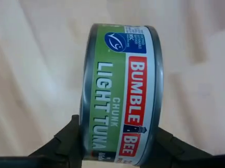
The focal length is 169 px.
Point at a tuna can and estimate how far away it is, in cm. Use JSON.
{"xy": [123, 93], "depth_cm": 6.6}
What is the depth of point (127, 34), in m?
0.075
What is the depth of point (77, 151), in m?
0.075
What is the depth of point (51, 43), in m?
0.197
